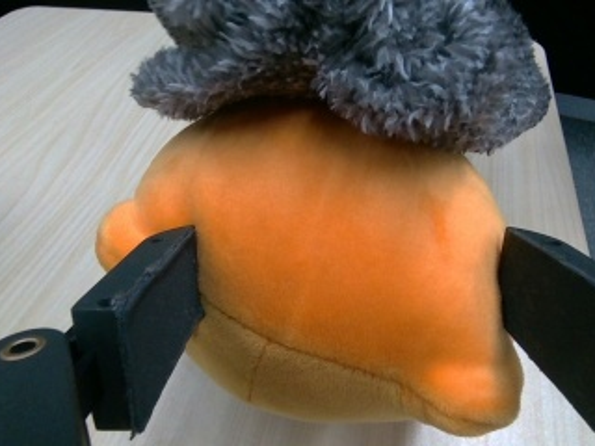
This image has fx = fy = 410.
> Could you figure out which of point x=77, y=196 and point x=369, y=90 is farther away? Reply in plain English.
Point x=77, y=196 is further.
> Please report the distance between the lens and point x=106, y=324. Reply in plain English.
It's 6.2 centimeters away.
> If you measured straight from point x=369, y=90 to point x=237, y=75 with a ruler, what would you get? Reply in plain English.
Roughly 2.6 centimeters.
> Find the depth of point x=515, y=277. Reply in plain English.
It's about 8.6 centimeters away.
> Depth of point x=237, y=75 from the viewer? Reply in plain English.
About 7.9 centimeters from the camera.
